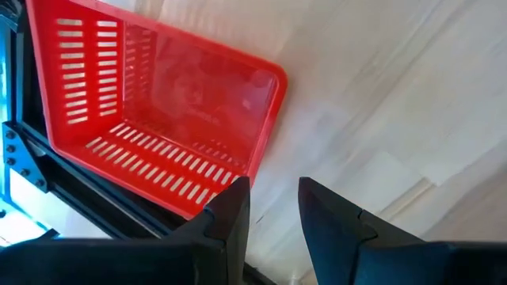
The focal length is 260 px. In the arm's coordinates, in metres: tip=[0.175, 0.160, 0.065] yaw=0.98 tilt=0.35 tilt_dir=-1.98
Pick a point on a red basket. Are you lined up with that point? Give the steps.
Red basket: pixel (158, 119)
Spot straight below the gripper: (309, 128)
Error right in the picture ≈ -0.126 m
Error up in the picture ≈ -0.005 m, ignoring height (the point only appears above the landing spot because of the viewpoint)
Picture right, in the arm's axes = (cos(yaw), sin(yaw)) = (cos(0.98), sin(0.98)) = (0.557, 0.830)
Picture up, in the arm's axes = (-sin(yaw), cos(yaw)) = (-0.830, 0.557)
Move = error right * picture right + error up * picture up = -0.126 * (0.557, 0.830) + (-0.005) * (-0.830, 0.557) = (-0.066, -0.107) m
New position = tip + move = (0.175, 0.160) + (-0.066, -0.107) = (0.109, 0.053) m
Length of the move = sqrt((-0.066)^2 + (-0.107)^2) = 0.126 m
Lined up (within 0.02 m)? 0.126 >= 0.02, so no
